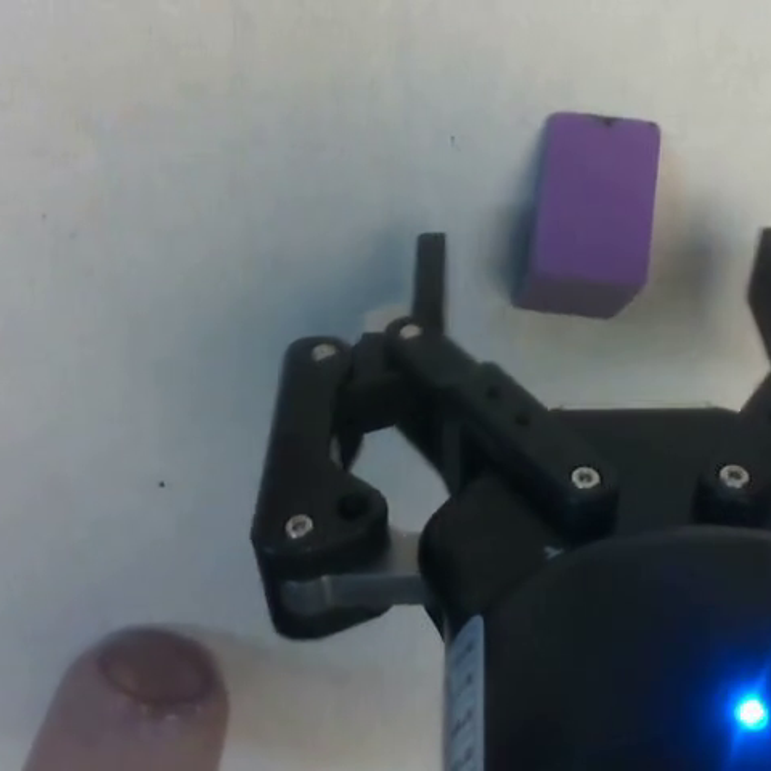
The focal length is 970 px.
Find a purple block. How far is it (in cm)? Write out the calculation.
Location: (598, 177)
Edge pixels: (578, 314), (602, 118)
Size in pixels = √((602 - 578)² + (314 - 118)²) = 197 px
True size ≈ 5.4 cm
Distance from the camera = focal length × true size / size in pixels = 970 × 5.4 / 197 = 26.6 cm
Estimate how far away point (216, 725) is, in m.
0.37
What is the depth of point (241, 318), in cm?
28.7
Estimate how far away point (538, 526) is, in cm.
13.8
